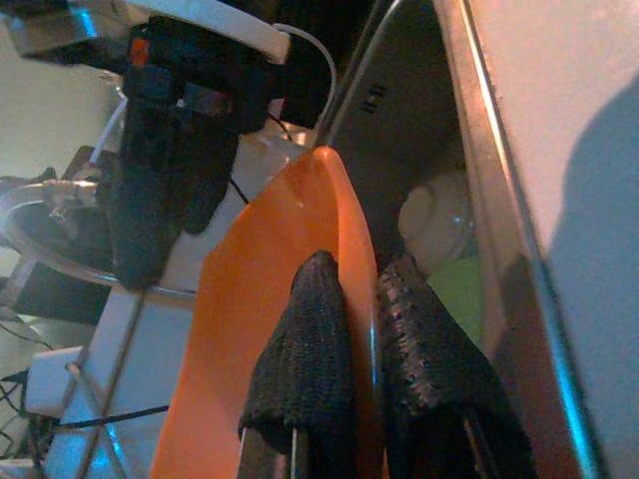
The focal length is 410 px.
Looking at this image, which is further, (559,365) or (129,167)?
(129,167)

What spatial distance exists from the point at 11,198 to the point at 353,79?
1.310 feet

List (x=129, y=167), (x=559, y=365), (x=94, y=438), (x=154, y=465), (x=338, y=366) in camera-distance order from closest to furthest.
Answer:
1. (x=338, y=366)
2. (x=559, y=365)
3. (x=129, y=167)
4. (x=154, y=465)
5. (x=94, y=438)

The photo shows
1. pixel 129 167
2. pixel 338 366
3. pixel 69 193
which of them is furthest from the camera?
pixel 69 193

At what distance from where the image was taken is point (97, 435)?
0.464 metres

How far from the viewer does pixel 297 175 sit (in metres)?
0.144

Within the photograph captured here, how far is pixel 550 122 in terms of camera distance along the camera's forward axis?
162 millimetres

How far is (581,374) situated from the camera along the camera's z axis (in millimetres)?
122

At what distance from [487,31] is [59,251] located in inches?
20.48

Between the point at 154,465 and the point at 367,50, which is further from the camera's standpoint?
the point at 367,50

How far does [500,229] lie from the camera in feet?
0.560

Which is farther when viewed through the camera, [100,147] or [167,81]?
[100,147]

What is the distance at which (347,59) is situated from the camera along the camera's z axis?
54.0cm

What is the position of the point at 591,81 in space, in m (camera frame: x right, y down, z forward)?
(0.100, -0.062, 0.148)

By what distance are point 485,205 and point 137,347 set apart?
49.2 cm

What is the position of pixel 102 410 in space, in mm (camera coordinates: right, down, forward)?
(-265, 197, 479)

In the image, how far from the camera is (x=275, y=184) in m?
0.160

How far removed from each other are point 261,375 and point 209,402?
169mm

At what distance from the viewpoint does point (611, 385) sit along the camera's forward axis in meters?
0.113

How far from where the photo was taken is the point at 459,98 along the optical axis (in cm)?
23.7

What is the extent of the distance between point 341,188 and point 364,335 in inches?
1.74

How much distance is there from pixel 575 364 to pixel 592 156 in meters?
0.072

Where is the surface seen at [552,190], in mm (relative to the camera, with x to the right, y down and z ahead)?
(87, -21, 152)
